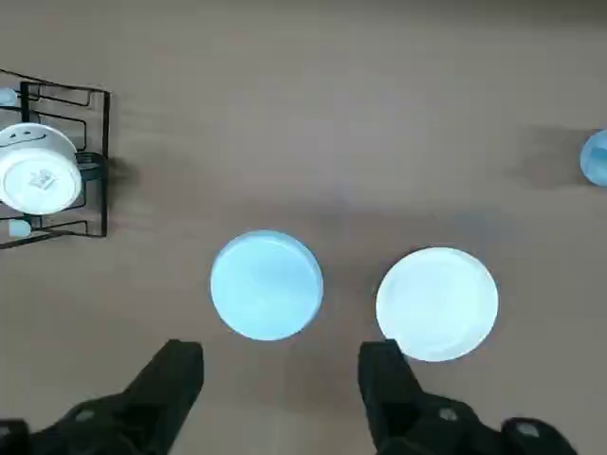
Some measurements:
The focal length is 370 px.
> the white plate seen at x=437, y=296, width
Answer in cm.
18.4 cm
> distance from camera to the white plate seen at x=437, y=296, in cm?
57.3 cm
